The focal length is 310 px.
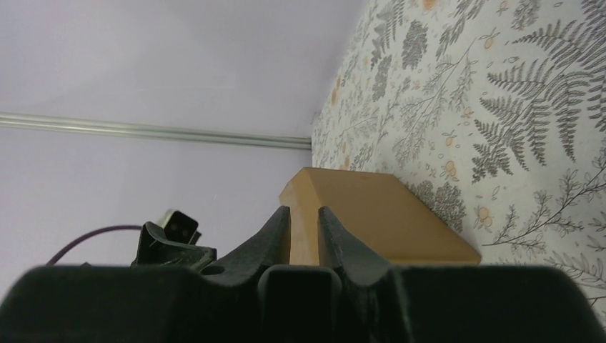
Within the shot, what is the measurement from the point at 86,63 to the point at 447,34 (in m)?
0.762

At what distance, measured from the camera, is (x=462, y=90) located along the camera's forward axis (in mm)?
279

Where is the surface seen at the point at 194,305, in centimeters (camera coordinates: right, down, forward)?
(-1.2, 1.4, 3.3)

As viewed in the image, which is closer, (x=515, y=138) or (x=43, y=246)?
(x=515, y=138)

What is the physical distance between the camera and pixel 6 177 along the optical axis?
819 millimetres

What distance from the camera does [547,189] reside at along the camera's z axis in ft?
0.638

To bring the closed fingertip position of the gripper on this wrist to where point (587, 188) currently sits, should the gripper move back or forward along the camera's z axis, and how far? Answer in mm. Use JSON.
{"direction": "forward", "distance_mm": 23}

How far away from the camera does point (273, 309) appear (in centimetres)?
6.1

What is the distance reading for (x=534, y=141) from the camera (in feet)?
0.675

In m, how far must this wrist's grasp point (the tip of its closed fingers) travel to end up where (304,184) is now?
0.194

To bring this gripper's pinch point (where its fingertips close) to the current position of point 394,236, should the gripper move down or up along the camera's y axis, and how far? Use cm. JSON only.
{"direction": "down", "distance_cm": 3.2}

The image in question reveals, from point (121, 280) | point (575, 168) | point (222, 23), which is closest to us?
point (121, 280)

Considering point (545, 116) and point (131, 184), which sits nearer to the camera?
point (545, 116)

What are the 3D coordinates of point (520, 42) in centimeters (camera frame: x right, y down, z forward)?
(15.6, -9.6, 22.2)

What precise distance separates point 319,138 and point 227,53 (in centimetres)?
31.4

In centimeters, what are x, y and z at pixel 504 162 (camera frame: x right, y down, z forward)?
(14.9, -0.9, 22.9)

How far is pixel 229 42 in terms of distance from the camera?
0.656 m

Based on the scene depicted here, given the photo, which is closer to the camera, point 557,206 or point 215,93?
point 557,206

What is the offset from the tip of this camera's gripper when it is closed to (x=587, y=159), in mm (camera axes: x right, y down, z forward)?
(160, -27, 23)

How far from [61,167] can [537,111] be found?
106.2 cm

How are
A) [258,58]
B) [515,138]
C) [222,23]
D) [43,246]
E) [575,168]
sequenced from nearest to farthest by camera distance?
[575,168] → [515,138] → [222,23] → [258,58] → [43,246]

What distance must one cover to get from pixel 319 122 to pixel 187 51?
0.369 metres

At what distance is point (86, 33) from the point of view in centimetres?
62.5

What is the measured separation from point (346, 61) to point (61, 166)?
2.715 feet

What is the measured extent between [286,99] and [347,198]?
1.901 ft

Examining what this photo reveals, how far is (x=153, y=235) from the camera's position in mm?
324

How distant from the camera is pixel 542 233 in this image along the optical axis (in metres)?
0.196
